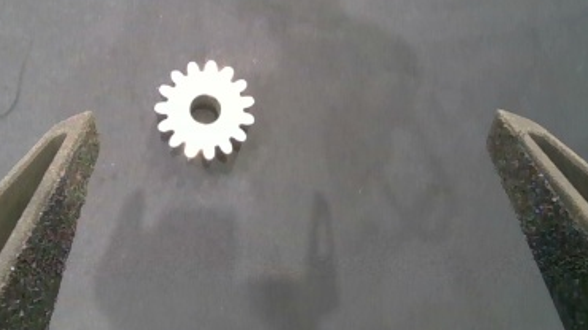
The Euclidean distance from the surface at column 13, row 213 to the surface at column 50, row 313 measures 0.8 inches.
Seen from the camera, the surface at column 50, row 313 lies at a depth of 3.7 inches.
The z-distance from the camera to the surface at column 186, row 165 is 11.1 inches.
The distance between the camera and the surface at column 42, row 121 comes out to 10.5 inches.
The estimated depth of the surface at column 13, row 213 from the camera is 3.5 inches.
